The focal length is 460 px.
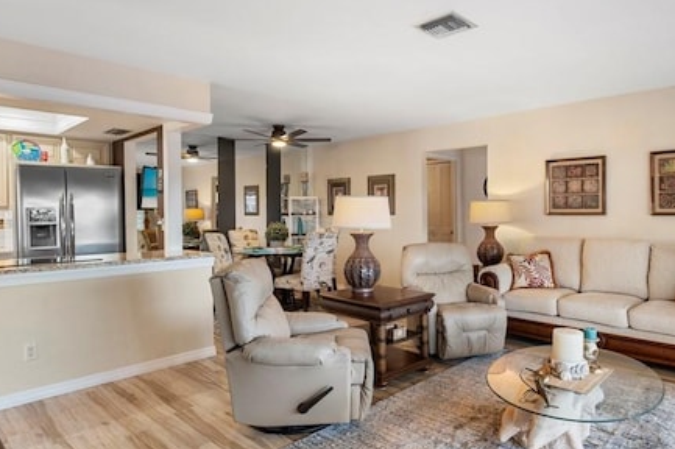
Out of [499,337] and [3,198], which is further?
[3,198]

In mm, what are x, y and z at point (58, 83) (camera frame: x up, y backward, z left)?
(977, -3349, 1909)

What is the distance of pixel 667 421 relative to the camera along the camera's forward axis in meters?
2.65

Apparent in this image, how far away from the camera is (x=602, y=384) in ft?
7.95

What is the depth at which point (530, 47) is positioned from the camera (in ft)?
10.4

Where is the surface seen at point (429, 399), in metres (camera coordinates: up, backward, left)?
(-1.19, -3.11, -0.63)

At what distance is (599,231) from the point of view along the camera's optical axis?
183 inches

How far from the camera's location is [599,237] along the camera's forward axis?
4576 mm

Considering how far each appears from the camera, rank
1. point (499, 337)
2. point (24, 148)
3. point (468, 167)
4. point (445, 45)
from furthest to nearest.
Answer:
point (468, 167), point (24, 148), point (499, 337), point (445, 45)

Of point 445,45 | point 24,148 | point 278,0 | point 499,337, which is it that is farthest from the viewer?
point 24,148

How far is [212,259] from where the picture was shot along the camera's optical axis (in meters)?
4.34

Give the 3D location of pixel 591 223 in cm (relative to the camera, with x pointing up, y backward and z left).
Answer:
(1, -470, -271)

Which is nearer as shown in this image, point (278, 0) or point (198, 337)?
point (278, 0)

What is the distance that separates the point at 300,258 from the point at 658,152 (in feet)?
15.1

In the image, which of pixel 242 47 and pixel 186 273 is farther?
pixel 186 273

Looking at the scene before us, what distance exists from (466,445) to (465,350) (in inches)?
52.6

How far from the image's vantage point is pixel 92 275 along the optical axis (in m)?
3.66

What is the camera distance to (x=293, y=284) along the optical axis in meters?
5.81

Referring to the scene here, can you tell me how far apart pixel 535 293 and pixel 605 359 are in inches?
59.2

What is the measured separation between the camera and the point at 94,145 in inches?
216

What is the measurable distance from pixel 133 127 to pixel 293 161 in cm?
451

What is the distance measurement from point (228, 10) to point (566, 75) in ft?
9.31

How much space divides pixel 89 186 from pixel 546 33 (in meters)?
4.53
